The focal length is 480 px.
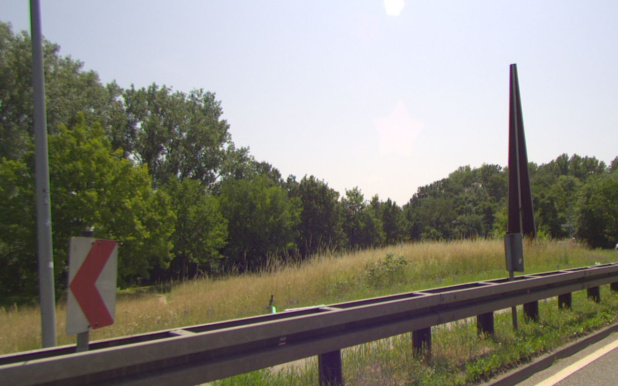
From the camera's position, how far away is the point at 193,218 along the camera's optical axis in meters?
53.3

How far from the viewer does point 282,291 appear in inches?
449

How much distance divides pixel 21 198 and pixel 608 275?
4524 centimetres

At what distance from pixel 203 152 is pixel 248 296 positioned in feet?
239

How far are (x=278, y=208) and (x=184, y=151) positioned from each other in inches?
784

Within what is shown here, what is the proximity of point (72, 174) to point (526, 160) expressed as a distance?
3698 centimetres

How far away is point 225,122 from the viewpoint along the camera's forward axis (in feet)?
259

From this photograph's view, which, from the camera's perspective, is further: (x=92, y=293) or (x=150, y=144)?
(x=150, y=144)

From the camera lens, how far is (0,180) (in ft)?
135

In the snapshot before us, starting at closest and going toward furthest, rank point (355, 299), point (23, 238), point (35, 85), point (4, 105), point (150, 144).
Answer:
point (35, 85) < point (355, 299) < point (23, 238) < point (4, 105) < point (150, 144)

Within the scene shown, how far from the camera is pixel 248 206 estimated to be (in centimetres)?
5994

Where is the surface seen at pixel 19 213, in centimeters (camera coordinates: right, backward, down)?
(-2214, -3880, 157)

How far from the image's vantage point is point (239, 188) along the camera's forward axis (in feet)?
209

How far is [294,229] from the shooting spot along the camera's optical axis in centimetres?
7373

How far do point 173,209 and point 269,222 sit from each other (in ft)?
39.6

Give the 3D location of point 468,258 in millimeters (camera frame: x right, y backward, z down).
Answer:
(5955, -17285, 2349)

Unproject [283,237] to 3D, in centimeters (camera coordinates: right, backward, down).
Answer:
(-330, -6500, 588)

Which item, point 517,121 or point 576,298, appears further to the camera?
point 517,121

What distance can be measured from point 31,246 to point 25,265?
26.2 feet

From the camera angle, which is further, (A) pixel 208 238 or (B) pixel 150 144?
(B) pixel 150 144

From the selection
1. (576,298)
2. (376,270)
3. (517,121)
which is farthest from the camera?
(517,121)

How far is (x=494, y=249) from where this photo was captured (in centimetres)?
1817

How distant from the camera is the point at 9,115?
2363 inches
